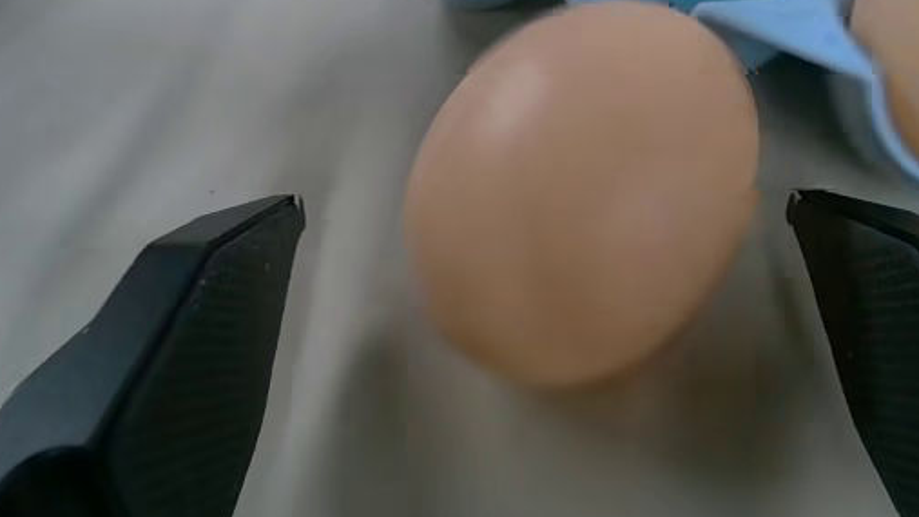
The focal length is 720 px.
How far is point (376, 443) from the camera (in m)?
0.093
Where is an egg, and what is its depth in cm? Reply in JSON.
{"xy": [582, 196], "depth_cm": 7.6}
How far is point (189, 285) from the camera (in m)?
0.067
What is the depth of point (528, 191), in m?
0.076
